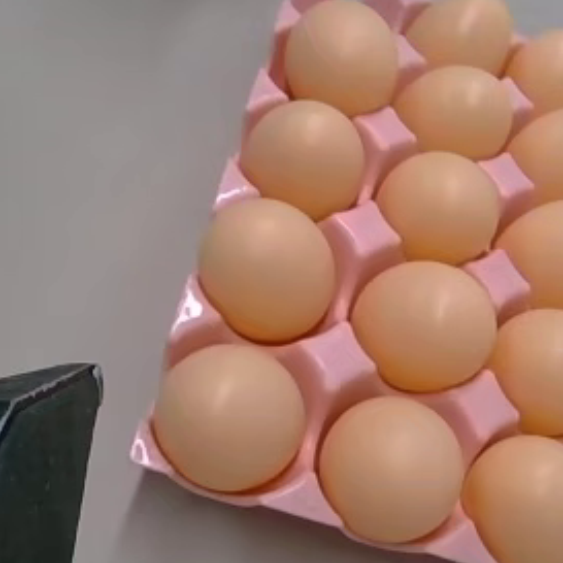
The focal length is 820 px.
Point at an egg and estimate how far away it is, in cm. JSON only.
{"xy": [392, 460], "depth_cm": 20.9}
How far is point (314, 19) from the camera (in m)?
0.28
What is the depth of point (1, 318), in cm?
24.3
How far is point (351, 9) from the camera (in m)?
0.28
